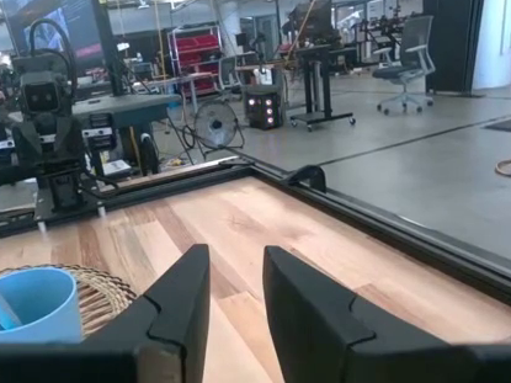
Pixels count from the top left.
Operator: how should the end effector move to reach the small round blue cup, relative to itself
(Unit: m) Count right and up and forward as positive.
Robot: [-0.138, -0.128, 0.172]
